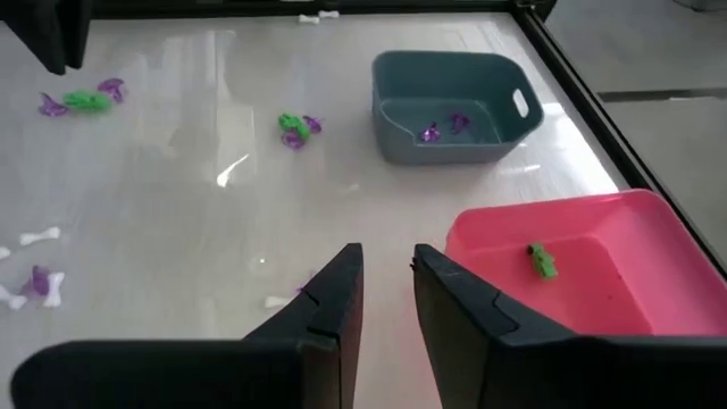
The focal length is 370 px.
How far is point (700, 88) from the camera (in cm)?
193.5
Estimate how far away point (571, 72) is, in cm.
45.5
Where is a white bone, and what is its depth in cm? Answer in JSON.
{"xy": [28, 238], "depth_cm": 27.9}
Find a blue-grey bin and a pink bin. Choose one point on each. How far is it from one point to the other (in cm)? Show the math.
Blue-grey bin: pixel (433, 84), depth ~ 39.1 cm
Pink bin: pixel (637, 285), depth ~ 31.2 cm
Difference in the image plane ~ 25.2 cm
Depth difference = 39.1 - 31.2 = 7.9 cm
Total distance = sqrt(difference in the image plane**2 + depth difference**2) = sqrt(25.2**2 + 7.9**2) = 26.4 cm
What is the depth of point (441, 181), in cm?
35.9
